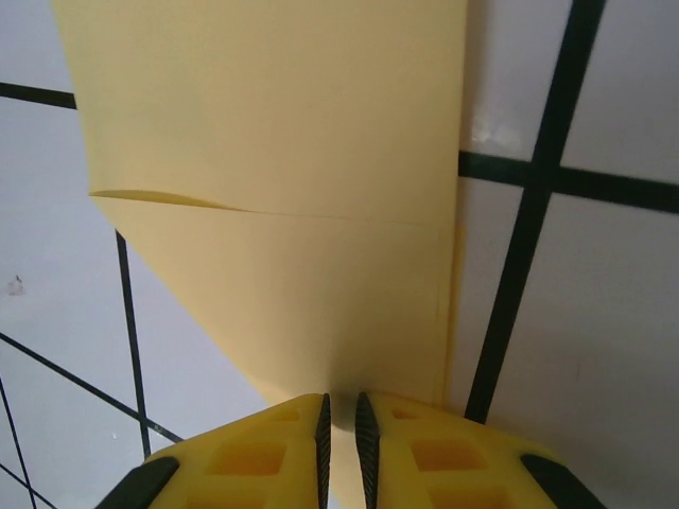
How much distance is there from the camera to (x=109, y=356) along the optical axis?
13.9cm

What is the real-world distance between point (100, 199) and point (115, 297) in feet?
0.10

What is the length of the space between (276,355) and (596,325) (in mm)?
66

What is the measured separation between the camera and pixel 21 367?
176mm

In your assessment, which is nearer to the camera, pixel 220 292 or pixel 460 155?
pixel 460 155

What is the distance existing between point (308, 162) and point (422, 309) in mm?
35

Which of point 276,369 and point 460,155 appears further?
point 276,369

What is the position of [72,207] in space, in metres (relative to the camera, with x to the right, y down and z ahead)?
(-0.078, -0.015, 0.122)

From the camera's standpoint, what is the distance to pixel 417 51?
64 mm

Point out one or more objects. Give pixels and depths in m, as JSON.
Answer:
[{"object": "yellow paper", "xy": [275, 190], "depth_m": 0.085}]

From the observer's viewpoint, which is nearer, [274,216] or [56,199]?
[274,216]

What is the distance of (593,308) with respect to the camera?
0.213 ft

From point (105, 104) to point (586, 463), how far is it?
12.7 centimetres

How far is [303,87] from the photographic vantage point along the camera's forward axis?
0.245ft

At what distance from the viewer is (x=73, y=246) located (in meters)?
0.13

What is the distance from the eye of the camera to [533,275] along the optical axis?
0.07 meters

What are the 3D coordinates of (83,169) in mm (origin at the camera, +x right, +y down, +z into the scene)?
(-70, -25, 114)

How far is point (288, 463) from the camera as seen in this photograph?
0.06 m
